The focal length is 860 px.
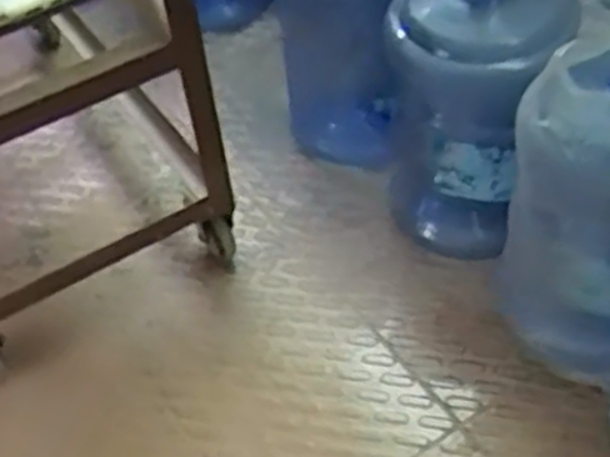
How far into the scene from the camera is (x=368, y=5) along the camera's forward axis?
127.6 cm

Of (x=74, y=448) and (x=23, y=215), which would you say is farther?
(x=23, y=215)

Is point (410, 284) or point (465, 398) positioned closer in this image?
point (465, 398)

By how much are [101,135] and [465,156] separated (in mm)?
790

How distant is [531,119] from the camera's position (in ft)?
3.226

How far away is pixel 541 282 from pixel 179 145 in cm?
58.5

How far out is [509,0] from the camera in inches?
45.66

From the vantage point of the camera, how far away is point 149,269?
141.3 centimetres

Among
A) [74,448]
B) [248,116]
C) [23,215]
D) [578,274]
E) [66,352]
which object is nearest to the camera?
[578,274]

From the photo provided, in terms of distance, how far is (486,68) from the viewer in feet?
3.580

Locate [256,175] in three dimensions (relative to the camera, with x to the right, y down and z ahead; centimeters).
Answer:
(-8.5, -9.3, 155.4)

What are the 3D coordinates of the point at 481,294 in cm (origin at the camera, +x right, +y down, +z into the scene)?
(26.1, 9.7, 126.1)

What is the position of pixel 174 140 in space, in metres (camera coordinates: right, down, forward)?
(-0.201, -0.135, 1.354)

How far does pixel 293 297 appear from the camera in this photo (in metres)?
1.325

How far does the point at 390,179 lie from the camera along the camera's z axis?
141.8 centimetres

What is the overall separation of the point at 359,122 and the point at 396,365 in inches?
17.58

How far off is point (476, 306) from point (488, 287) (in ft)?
0.117

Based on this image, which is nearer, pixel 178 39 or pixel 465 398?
pixel 178 39

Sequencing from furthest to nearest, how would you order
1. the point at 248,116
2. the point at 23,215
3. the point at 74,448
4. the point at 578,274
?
1. the point at 248,116
2. the point at 23,215
3. the point at 74,448
4. the point at 578,274

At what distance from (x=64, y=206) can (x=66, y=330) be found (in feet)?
0.885

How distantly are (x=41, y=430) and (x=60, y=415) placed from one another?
1.28 inches

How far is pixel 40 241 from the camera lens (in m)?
1.476

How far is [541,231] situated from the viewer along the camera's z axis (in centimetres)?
105.7
